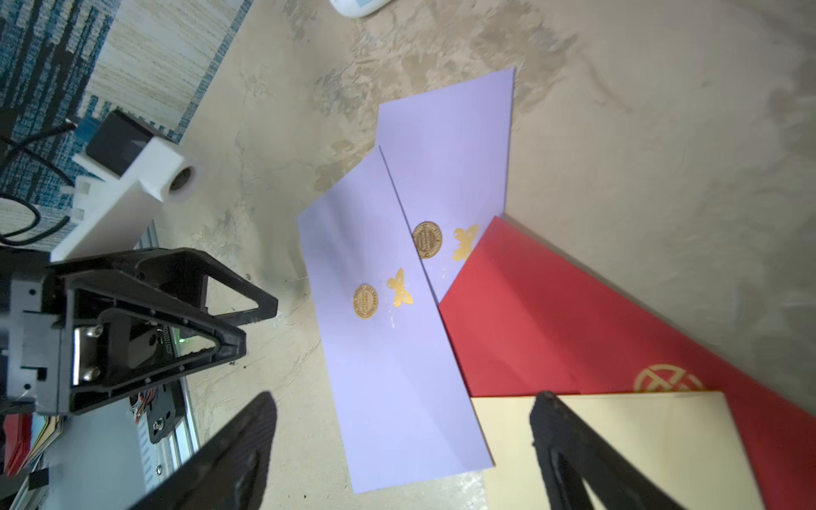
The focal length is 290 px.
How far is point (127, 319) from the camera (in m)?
0.151
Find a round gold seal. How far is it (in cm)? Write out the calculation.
Position in the image: (426, 232)
Endpoints: (422, 222), (434, 255)
Size in the image = sqrt((434 - 422)^2 + (255 - 222)^2) = 35 px
True size: about 2.4 cm
Distance from the camera = focal length * true size / size in the image = 290 * 2.4 / 35 = 19.9 cm
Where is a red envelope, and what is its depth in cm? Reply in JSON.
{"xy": [542, 330], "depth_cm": 16.0}
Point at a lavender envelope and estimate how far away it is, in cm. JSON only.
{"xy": [409, 426], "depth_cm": 19.3}
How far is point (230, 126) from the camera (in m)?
0.384
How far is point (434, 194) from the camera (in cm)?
20.7
